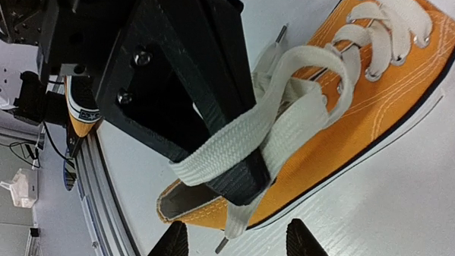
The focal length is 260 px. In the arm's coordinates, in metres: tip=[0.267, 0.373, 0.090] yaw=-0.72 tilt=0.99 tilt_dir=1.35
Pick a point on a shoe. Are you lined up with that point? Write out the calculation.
Shoe: pixel (382, 55)
Where the gripper would land if lowered straight down: (318, 210)
Offset right in the picture ≈ 0.060 m
Offset up in the picture ≈ 0.076 m
Picture right, in the arm's axes = (cos(yaw), sin(yaw)) = (cos(-0.72), sin(-0.72)) = (0.752, -0.659)
Picture up, in the arm's axes = (-sin(yaw), cos(yaw)) = (0.659, 0.752)
Move = offset right × picture right + offset up × picture up = 0.060 × (0.752, -0.659) + 0.076 × (0.659, 0.752) = (0.095, 0.018) m
Target = tip + move = (0.267, 0.373) + (0.095, 0.018) = (0.362, 0.391) m
Distance to move = √(0.095² + 0.018²) = 0.097 m
Lined up (within 0.02 m)? 0.097 ≥ 0.02, so no
